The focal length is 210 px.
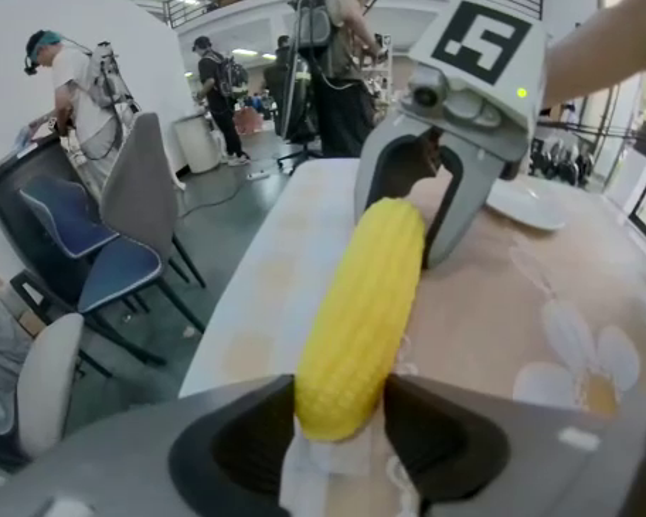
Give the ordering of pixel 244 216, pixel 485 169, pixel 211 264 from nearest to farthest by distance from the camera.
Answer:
pixel 485 169, pixel 211 264, pixel 244 216

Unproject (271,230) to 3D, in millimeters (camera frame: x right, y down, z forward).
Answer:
(-54, -30, 219)

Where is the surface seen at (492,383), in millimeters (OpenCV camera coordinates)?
(103, 75, 96)

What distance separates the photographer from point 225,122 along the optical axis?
2254 millimetres

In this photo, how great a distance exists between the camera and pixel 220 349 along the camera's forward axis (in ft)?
0.415

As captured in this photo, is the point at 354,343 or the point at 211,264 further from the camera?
the point at 211,264

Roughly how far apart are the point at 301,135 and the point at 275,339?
83.01 inches

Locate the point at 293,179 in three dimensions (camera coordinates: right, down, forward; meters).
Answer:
(-0.044, -0.119, 0.311)

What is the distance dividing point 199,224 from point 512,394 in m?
1.890

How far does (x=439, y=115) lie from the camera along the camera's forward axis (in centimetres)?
13.8

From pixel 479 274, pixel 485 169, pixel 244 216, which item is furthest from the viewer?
pixel 244 216

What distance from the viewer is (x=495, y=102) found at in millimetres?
107

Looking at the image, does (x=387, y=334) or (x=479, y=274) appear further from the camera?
(x=479, y=274)

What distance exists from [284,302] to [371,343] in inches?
3.11

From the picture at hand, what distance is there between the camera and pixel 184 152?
2431mm

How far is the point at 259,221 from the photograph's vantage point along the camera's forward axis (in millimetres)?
1506

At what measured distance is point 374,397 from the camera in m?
0.102

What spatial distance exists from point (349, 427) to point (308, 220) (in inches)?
7.51

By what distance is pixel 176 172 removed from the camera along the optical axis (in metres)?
2.495

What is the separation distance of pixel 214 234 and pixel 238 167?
4.772 feet

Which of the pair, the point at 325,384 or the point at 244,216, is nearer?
the point at 325,384

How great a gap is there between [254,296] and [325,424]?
0.342ft

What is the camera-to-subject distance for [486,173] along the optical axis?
0.122 m
